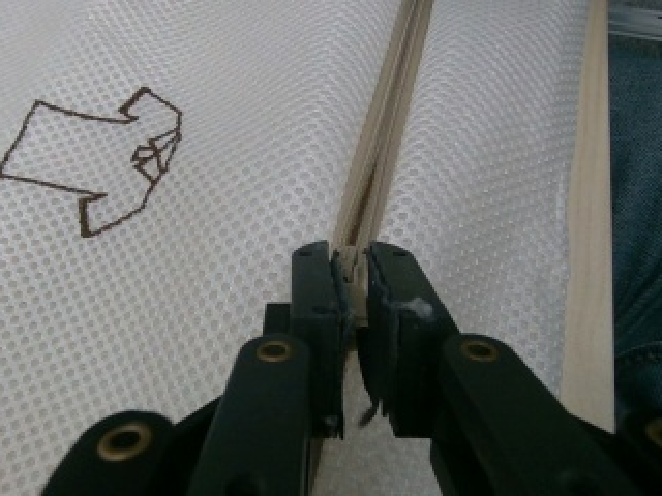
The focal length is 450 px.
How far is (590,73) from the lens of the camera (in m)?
0.178

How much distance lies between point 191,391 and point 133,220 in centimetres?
7.0

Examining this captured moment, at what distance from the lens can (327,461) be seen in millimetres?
102

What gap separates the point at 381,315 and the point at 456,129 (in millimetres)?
95

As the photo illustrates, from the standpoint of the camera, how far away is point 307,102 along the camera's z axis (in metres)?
0.168

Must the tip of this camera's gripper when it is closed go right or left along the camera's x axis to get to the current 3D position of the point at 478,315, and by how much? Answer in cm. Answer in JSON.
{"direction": "right", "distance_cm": 4.0}

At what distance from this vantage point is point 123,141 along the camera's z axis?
16.6 centimetres

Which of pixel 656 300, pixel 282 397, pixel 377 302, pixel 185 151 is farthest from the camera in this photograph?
pixel 656 300

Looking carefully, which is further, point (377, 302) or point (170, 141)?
point (170, 141)

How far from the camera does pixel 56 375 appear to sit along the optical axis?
5.28 inches

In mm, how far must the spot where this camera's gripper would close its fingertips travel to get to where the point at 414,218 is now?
35

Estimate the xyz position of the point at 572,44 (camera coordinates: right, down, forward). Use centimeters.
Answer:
(9.4, -8.0, 17.9)

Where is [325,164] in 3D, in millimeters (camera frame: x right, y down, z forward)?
(-2, -29, 154)

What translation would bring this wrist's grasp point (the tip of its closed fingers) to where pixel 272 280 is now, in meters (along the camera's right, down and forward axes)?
(-0.022, 0.002, 0.013)

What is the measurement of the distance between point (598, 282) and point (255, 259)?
11.1 cm

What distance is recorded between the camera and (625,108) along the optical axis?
22.0cm

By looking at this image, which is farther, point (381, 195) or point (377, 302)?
point (381, 195)

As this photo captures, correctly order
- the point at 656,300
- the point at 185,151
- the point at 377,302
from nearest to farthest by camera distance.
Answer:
the point at 377,302 < the point at 185,151 < the point at 656,300

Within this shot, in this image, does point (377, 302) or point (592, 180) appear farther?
point (592, 180)

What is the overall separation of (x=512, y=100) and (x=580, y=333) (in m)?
0.084

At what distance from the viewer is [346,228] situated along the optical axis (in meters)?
0.134

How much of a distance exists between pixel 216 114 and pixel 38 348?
102 mm

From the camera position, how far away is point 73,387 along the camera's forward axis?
0.436ft

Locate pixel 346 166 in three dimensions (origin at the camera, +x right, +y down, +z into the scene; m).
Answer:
(0.005, -0.028, 0.153)

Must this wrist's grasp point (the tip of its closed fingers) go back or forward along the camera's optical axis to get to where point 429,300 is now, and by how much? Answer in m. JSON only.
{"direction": "back", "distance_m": 0.033}

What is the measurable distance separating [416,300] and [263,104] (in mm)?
119

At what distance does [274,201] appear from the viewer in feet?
0.490
